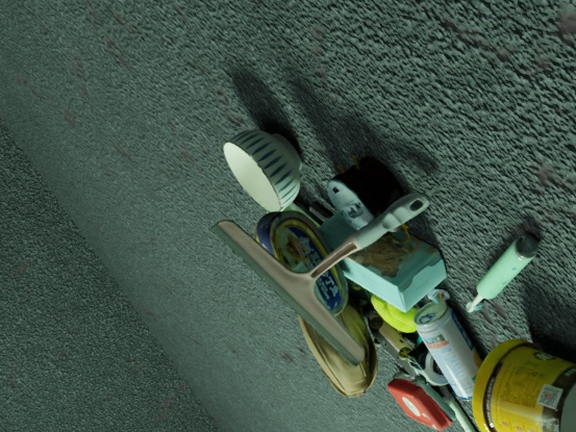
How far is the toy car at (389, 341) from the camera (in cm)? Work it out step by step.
Endpoints: (372, 311), (414, 378)
Real size ≈ 11.7 cm
Size in the image = sqrt((414 - 372)^2 + (378 - 311)^2) = 79 px
Focal length ≈ 960 px
Depth = focal length * real size / size in the image = 960 * 11.7 / 79 = 142.2 cm
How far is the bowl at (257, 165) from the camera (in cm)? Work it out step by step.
Endpoints: (266, 131), (266, 211)
Real size ≈ 10.6 cm
Size in the image = 211 - 131 = 80 px
Depth = focal length * real size / size in the image = 960 * 10.6 / 80 = 127.2 cm
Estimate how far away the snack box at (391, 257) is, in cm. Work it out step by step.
Endpoints: (322, 224), (436, 287)
Real size ≈ 16.3 cm
Size in the image = sqrt((436 - 322)^2 + (287 - 224)^2) = 130 px
Depth = focal length * real size / size in the image = 960 * 16.3 / 130 = 120.4 cm
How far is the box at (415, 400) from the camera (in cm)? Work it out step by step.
Endpoints: (389, 381), (448, 427)
Real size ≈ 11.5 cm
Size in the image = sqrt((448 - 389)^2 + (427 - 381)^2) = 75 px
Depth = focal length * real size / size in the image = 960 * 11.5 / 75 = 147.2 cm
